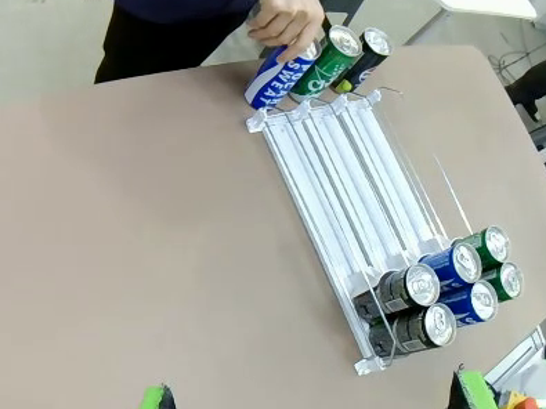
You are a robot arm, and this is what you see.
Depth of the spot at pixel 165,80 from the viewer?
=> About 66.1 cm
i need the depth for the spot at pixel 249,67
=> About 73.6 cm
The spot at pixel 202,4 is how far from the camera?
=> About 75.0 cm
how about the spot at pixel 109,162, is it farther than 100 cm from the camera
=> No
Give the depth of the spot at pixel 242,369 relative to the camera.
=> About 56.4 cm
If I'm looking through this camera, how far away is the spot at pixel 93,207?
=> About 55.6 cm
